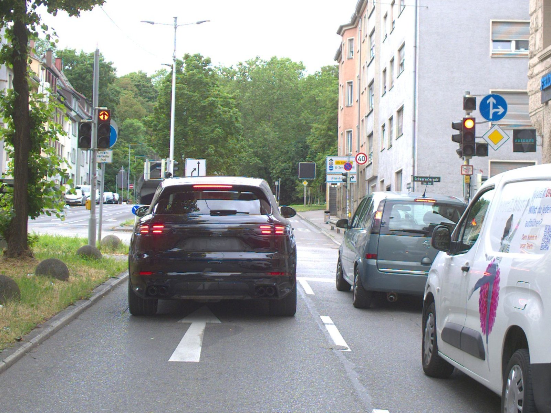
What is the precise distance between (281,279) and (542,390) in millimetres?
6579

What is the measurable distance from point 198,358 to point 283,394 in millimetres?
1946

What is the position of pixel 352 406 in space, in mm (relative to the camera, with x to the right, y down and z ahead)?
(549, 1430, 8485)

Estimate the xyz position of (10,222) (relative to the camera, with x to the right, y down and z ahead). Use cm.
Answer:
(-482, 29, 2135)

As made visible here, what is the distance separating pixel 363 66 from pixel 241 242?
202ft

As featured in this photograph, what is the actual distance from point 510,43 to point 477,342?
38.9m

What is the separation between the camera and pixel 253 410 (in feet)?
27.1

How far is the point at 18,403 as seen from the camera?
8275mm

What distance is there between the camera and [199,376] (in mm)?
9625

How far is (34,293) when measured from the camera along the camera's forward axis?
536 inches

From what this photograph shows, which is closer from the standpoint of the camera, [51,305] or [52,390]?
[52,390]

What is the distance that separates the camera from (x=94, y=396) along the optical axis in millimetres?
8651

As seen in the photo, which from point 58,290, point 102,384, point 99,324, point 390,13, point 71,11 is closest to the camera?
point 102,384

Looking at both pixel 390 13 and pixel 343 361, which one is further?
pixel 390 13

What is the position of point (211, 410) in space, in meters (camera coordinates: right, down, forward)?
(-0.44, 1.41, 8.17)

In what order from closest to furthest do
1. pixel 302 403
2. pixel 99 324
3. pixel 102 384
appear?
pixel 302 403 → pixel 102 384 → pixel 99 324

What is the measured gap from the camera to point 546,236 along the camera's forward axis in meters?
7.24

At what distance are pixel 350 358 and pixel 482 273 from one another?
2.77 m

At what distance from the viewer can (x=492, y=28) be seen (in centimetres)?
4548

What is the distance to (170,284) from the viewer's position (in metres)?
13.2

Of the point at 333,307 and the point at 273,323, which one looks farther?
the point at 333,307

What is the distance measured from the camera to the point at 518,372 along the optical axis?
7354 mm

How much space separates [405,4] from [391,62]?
6562mm
